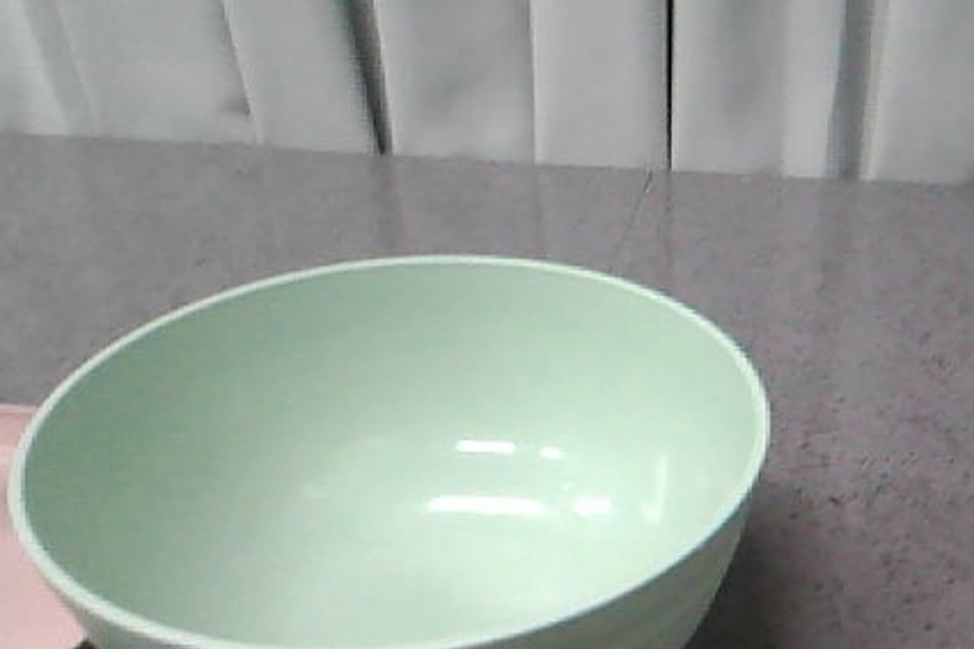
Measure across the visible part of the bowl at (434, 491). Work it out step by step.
Real size ≈ 17.0 cm
Edge pixels: (14, 522), (741, 522)
Apparent size = 741 − 14 = 727 px
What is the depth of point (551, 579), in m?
0.381
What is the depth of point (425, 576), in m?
0.384
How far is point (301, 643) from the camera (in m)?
0.353
